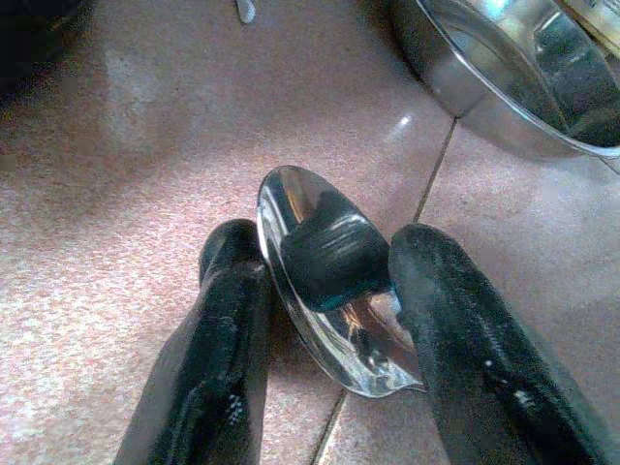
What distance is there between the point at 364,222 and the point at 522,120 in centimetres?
10.4

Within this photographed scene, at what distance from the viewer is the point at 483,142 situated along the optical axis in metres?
0.179

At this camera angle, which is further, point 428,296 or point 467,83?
point 467,83

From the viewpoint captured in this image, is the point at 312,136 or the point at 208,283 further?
the point at 312,136

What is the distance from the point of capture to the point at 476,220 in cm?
15.0

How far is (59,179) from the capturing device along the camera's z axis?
89 mm

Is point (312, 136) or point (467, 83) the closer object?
point (312, 136)

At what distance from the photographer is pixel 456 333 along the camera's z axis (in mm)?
65

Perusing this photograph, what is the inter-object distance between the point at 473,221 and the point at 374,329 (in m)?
0.066

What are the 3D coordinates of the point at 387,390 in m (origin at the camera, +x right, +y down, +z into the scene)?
(0.020, 0.042, 0.104)

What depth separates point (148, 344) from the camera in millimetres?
81

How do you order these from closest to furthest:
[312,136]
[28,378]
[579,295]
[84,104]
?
1. [28,378]
2. [84,104]
3. [312,136]
4. [579,295]

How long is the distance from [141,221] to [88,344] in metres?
0.030

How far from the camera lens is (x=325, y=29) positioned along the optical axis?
0.521ft

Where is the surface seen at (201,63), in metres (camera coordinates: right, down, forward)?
(-0.035, -0.053, 0.121)

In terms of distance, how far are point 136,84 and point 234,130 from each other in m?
0.029

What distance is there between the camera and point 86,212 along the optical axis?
3.49 inches

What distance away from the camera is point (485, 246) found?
146 mm

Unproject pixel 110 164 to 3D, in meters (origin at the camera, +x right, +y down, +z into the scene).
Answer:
(-0.050, -0.017, 0.096)

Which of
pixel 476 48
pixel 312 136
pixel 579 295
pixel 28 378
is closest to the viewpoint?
pixel 28 378

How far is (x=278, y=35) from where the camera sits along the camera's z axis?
0.469ft

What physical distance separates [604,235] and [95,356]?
21.5 cm
